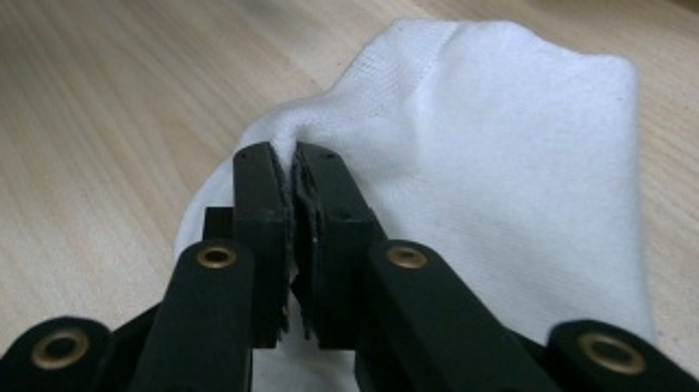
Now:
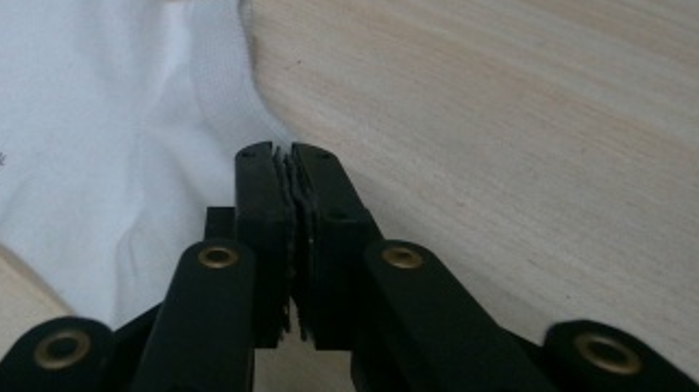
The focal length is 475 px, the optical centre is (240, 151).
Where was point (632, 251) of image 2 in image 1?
out of view
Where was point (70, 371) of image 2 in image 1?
on the gripper
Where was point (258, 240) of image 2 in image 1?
on the gripper
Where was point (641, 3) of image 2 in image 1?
out of view
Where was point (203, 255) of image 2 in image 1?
on the gripper
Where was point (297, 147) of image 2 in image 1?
on the gripper
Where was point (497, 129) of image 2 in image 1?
out of view
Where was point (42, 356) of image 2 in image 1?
on the gripper
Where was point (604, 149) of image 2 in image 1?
out of view
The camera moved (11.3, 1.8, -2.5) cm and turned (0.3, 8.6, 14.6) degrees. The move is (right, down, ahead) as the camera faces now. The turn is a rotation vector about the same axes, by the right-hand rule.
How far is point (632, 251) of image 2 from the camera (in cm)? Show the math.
Match in image 1: out of view, so can't triangulate
Estimated depth ≈ 10.0 cm
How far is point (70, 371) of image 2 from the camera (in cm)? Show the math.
Match in image 1: it moves with the camera, so can't triangulate
Estimated depth ≈ 5.2 cm
